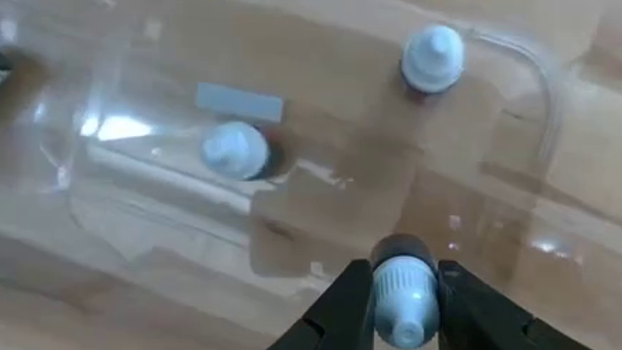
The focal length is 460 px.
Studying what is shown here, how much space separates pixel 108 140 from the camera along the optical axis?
18.8 centimetres

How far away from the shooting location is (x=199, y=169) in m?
0.18

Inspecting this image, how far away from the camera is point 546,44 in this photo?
16.2 cm

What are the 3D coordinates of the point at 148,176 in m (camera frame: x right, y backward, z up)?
(-0.062, -0.186, -0.001)

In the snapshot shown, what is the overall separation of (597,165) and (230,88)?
0.461 ft

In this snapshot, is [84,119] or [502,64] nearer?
[502,64]

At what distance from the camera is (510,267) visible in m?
0.17

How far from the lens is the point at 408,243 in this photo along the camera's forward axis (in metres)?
0.12

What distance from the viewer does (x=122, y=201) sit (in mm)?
188

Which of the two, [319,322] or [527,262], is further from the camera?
[527,262]

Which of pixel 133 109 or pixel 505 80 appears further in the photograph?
pixel 133 109

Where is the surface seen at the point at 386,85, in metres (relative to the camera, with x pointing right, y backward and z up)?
(0.028, -0.171, 0.033)

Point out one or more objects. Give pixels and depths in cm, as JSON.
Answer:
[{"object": "small white-capped bottle", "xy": [403, 298], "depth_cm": 9.2}]

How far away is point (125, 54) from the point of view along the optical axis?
0.611 feet

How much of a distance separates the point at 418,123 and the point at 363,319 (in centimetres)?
11.0

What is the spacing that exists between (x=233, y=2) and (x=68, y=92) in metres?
0.07

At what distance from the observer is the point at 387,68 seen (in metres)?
0.17

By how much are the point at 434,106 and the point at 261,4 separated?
0.07 meters
